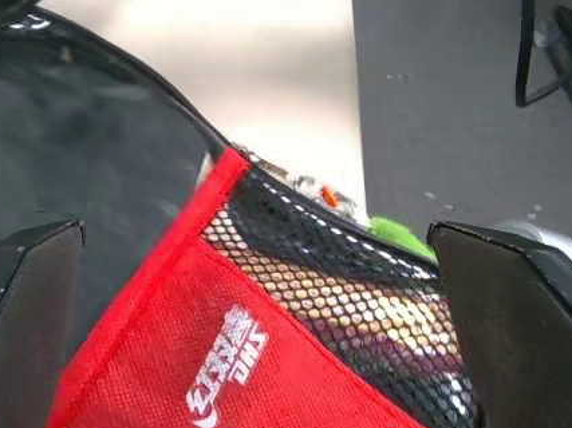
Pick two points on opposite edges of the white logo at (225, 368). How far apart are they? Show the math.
Physical size ≈ 3.9 cm
Edges: (198, 425), (251, 317)
Size in the image = sqrt((251 - 198)^2 + (425 - 317)^2) = 120 px
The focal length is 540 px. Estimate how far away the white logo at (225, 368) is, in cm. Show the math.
Depth = focal length * physical size / size in the image = 540 * 3.9 / 120 = 17.6 cm
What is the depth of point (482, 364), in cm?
8.4
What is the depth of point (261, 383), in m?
0.174
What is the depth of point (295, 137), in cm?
27.6
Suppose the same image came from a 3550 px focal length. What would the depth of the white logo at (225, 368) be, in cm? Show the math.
Depth = focal length * physical size / size in the image = 3550 * 3.9 / 120 = 115.4 cm
